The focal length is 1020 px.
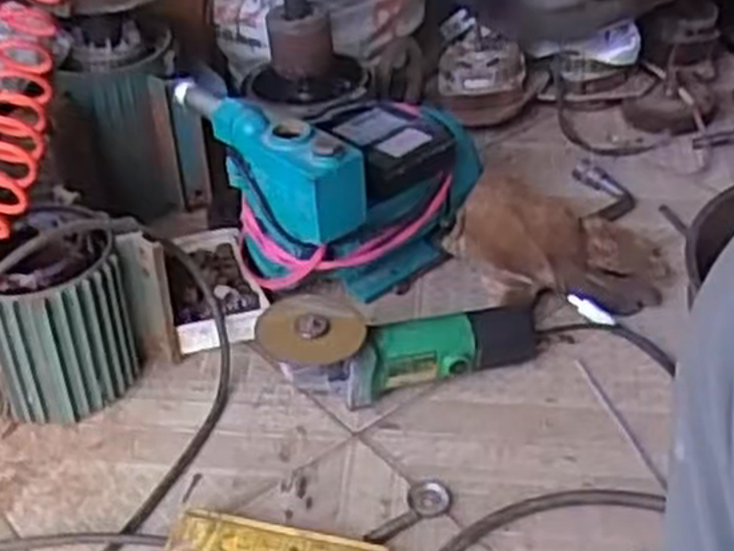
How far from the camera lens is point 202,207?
1.267 metres

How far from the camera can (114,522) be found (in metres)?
0.868

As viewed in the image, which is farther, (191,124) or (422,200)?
(191,124)

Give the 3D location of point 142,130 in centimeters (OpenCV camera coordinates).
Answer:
(-26.2, -16.9, 118.4)

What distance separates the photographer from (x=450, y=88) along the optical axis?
1379mm

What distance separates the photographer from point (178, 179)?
123.9 centimetres

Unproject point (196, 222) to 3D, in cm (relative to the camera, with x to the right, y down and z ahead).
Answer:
(-21.4, -6.6, 127.5)

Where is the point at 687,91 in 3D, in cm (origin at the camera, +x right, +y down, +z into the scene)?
(43.3, -24.8, 141.0)

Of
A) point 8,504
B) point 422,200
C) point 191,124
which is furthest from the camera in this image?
point 191,124

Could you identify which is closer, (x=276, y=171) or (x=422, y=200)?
(x=276, y=171)

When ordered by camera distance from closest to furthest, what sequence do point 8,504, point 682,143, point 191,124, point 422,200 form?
1. point 8,504
2. point 422,200
3. point 191,124
4. point 682,143

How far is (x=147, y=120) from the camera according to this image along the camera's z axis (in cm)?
117.9

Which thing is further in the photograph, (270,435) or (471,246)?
(471,246)

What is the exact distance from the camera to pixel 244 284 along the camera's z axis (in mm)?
1101

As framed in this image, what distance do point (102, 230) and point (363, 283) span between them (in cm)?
29.6

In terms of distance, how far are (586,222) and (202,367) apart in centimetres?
45.9

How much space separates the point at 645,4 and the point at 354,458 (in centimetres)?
71.8

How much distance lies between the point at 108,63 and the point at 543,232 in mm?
534

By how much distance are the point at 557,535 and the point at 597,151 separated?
63.7 centimetres

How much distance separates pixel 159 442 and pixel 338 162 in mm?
306

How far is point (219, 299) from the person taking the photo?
1060mm

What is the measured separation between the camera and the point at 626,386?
3.277 feet

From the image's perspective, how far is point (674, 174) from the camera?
4.248ft
